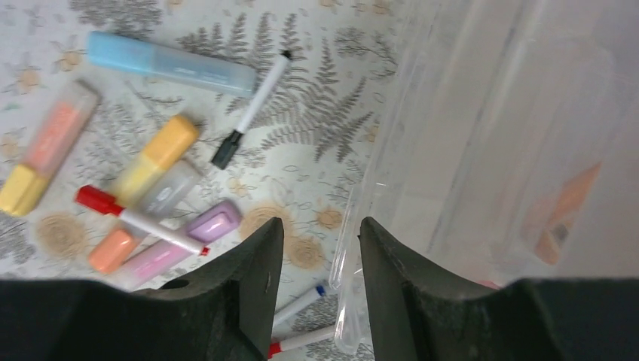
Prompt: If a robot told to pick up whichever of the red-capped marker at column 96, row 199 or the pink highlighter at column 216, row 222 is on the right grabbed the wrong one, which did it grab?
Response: the red-capped marker

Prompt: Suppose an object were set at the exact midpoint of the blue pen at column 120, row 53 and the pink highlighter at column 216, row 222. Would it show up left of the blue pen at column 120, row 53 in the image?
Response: no

